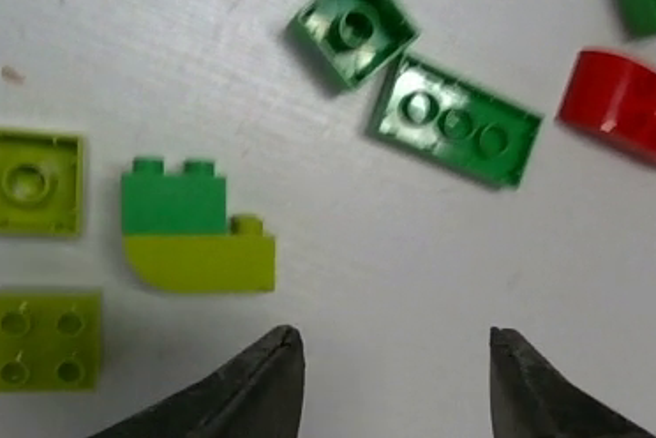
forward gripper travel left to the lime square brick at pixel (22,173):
7.6 centimetres
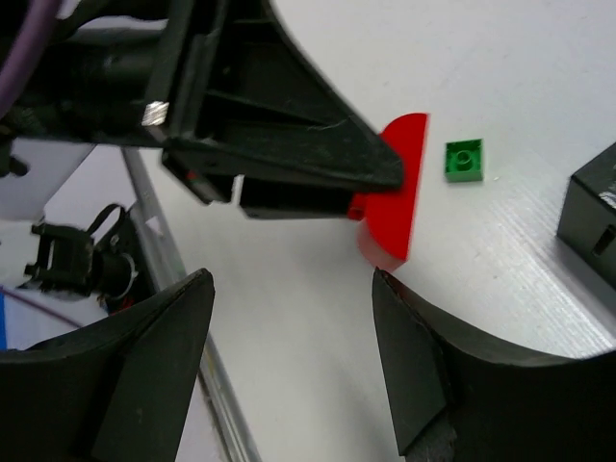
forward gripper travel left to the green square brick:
19.4 centimetres
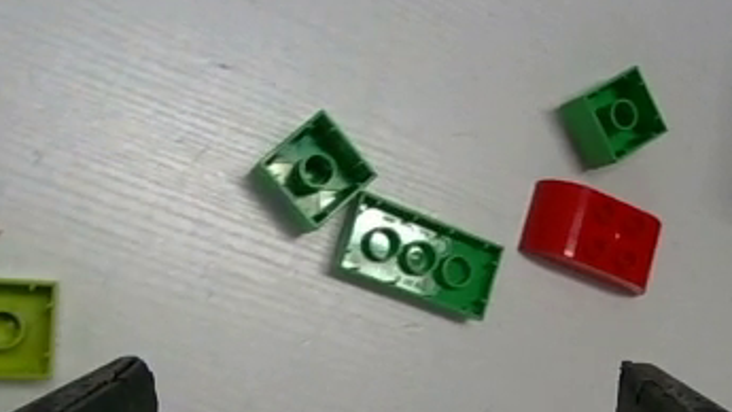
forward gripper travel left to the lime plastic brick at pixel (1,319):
8.0 centimetres
